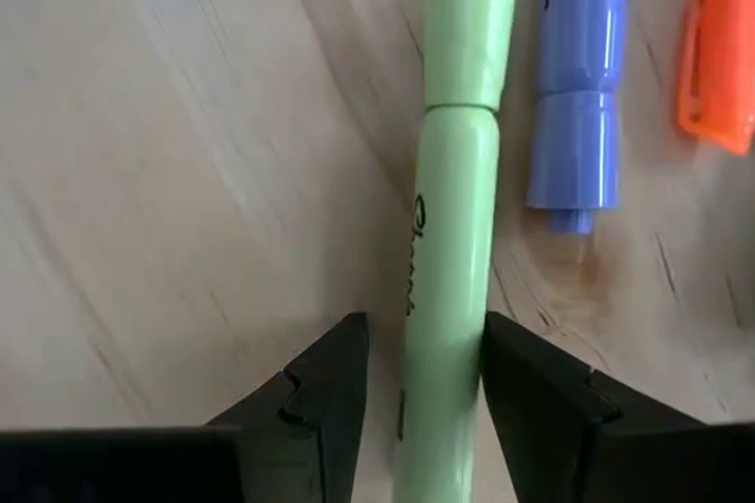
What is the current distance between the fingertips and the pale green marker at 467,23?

6.6 cm

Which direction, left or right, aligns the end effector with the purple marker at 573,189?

right

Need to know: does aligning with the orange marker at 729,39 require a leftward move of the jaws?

no

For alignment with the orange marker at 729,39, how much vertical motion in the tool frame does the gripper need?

up by 6.4 cm

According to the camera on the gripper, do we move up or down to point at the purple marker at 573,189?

up

